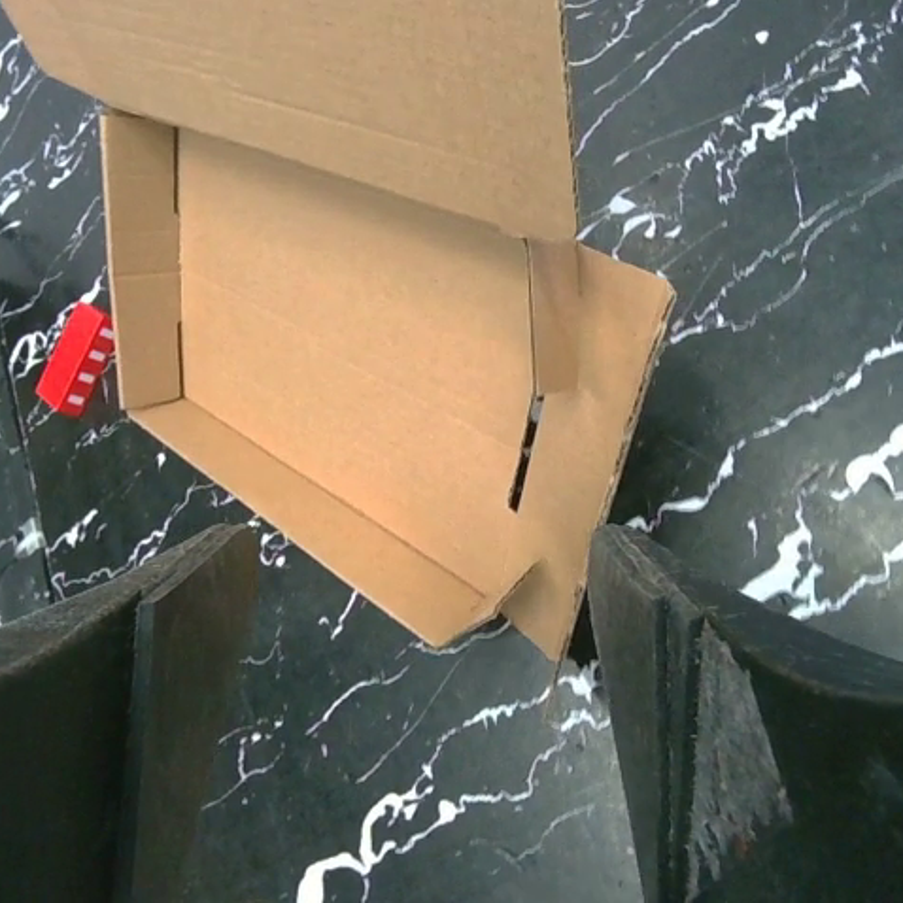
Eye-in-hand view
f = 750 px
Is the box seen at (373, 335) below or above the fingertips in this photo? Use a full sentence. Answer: The box seen at (373, 335) appears above the fingertips in the photo.
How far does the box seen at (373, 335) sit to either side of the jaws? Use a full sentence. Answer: Compared with the fingertips, the box seen at (373, 335) sits off to the side by 0.018 m to the left.
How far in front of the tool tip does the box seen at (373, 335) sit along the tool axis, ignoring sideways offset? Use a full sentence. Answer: The remaining forward travel before the fingers are even with the box seen at (373, 335) is 0.110 m.
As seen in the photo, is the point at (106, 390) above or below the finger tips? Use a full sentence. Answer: In the photo, the point at (106, 390) is above the finger tips.
